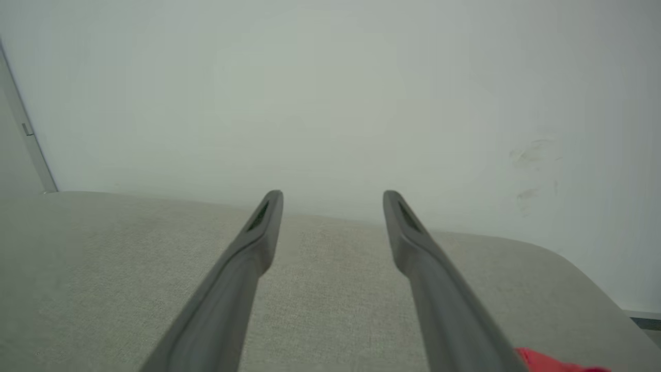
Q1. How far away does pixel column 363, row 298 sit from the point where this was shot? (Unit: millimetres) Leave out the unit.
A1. 283

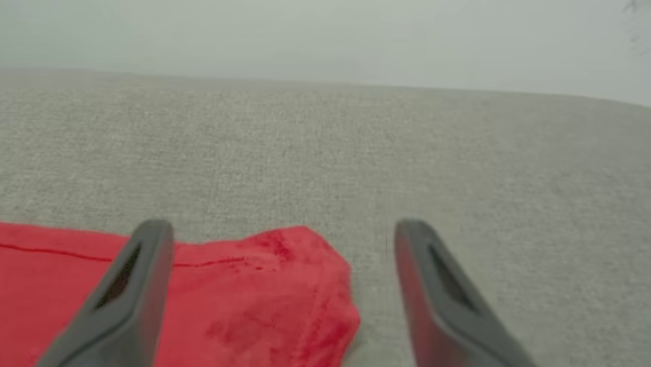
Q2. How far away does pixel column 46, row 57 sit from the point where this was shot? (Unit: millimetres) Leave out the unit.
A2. 553

